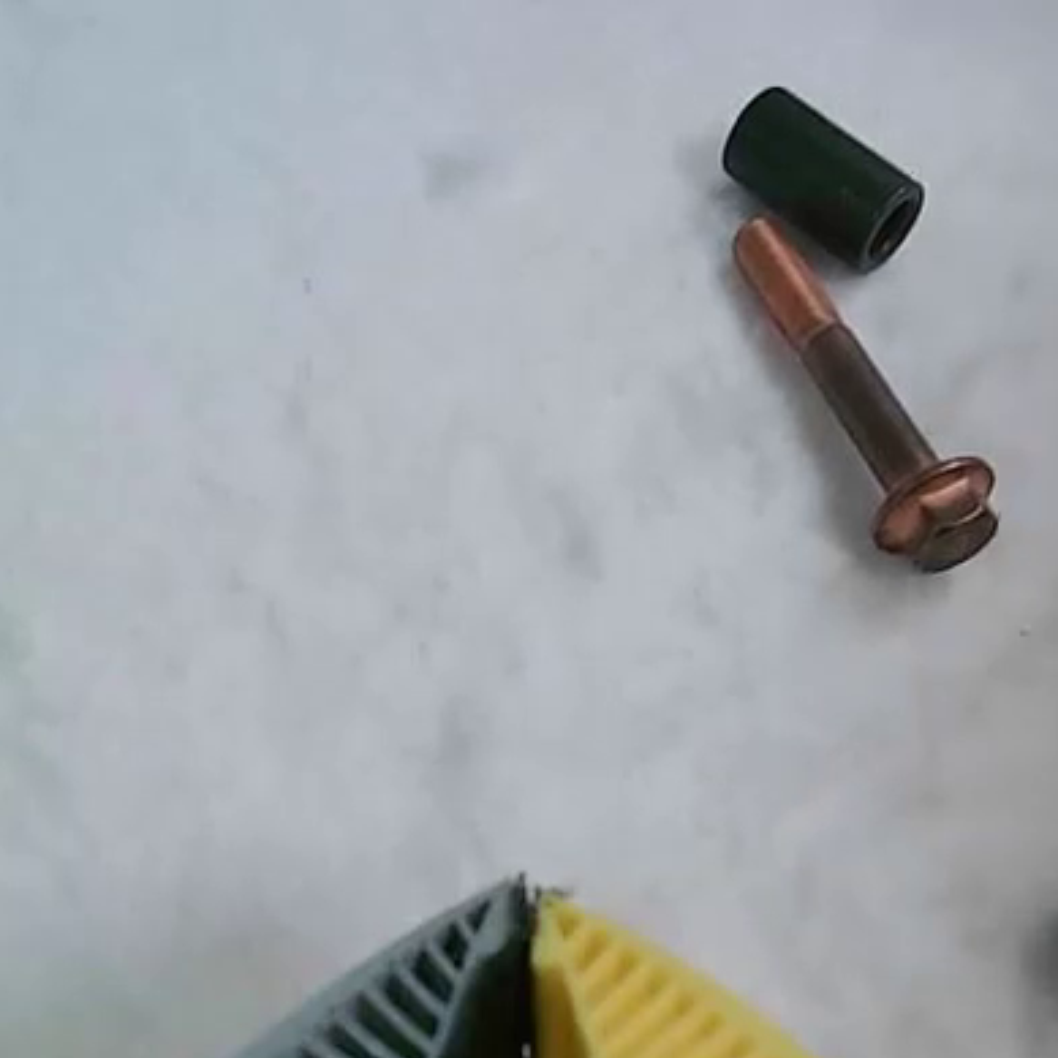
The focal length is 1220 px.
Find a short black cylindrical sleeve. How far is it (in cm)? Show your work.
Position in the image: (822, 178)
Edge pixels: (735, 120), (903, 239)
Size in pixels = √((903 - 735)² + (239 - 120)²) = 206 px
Real size ≈ 4.1 cm
Depth = focal length · real size / size in pixels = 1220 · 4.1 / 206 = 24.3 cm
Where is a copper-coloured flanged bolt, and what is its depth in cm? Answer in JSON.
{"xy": [863, 395], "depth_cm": 21.6}
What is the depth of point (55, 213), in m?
0.25
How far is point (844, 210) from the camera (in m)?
0.23
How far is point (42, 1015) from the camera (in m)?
0.19
